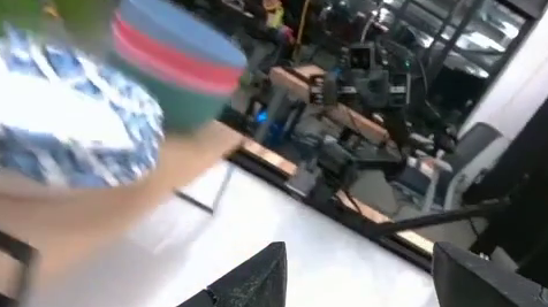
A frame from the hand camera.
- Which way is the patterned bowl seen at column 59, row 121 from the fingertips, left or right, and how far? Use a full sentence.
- Measured left/right from the fingertips, the patterned bowl seen at column 59, row 121 sits 18.7 cm left.
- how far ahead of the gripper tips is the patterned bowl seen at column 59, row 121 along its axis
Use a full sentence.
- The forward distance from the fingertips along the tool axis to the patterned bowl seen at column 59, row 121 is 14.8 cm.
